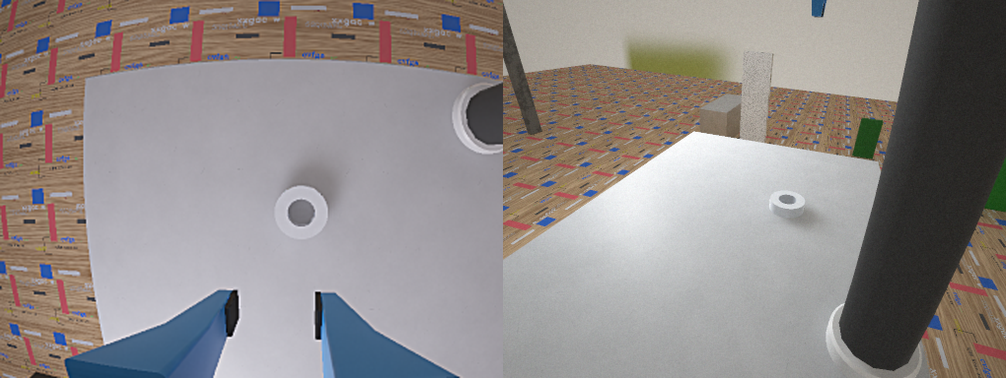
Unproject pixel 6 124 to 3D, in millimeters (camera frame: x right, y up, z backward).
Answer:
(-997, 291, -1195)

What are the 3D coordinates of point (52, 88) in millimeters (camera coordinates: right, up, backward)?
(-739, 389, -1148)

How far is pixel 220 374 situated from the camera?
45.5 cm

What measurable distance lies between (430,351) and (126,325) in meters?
0.441

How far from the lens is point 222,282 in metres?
0.443

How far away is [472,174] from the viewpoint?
38.3cm

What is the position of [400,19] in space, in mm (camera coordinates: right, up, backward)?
(436, 547, -951)

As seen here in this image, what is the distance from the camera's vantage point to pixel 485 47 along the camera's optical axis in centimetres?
90.9

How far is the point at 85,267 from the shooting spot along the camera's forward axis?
1.173m

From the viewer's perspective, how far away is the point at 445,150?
15.26 inches

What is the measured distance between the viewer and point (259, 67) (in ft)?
1.369

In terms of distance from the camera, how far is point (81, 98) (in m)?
1.130

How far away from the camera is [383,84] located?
0.395m
